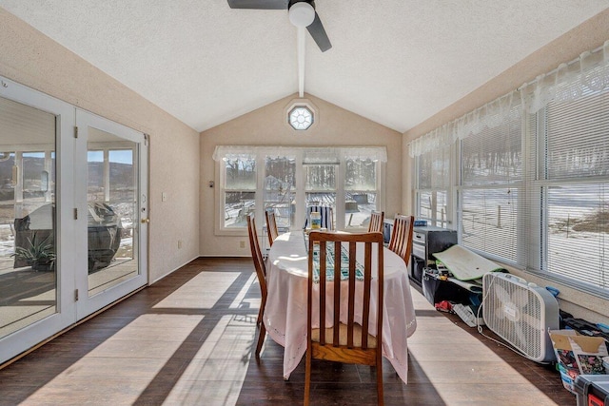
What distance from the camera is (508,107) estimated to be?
244cm

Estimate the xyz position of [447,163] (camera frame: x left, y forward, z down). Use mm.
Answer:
(-1929, 3508, -538)

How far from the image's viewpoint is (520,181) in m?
2.39

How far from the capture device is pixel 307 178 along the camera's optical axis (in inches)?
192

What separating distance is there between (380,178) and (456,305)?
2759mm

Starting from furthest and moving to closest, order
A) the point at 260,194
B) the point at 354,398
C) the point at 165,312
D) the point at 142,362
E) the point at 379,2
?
the point at 260,194 → the point at 165,312 → the point at 379,2 → the point at 142,362 → the point at 354,398

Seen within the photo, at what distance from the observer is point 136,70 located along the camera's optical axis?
2709 mm

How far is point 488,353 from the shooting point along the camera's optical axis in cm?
197

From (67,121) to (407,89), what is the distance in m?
3.67

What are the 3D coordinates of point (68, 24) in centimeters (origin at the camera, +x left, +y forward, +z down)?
(180, 199, -136)

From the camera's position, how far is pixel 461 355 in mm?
1941

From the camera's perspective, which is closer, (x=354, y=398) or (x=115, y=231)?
(x=354, y=398)

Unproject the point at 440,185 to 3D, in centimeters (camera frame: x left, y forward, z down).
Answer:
(-192, 368, -24)

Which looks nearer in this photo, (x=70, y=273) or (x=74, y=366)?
(x=74, y=366)

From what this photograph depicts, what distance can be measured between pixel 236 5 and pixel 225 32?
0.77m

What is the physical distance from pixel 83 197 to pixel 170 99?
5.65 feet

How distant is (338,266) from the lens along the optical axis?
126cm

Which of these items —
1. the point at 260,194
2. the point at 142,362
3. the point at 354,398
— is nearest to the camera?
the point at 354,398

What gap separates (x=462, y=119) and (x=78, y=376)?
4.18 metres

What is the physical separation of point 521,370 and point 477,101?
8.59ft

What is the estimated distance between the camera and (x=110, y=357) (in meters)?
1.88

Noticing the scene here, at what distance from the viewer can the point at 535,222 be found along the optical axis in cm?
226

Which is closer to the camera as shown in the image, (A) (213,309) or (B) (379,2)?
(B) (379,2)
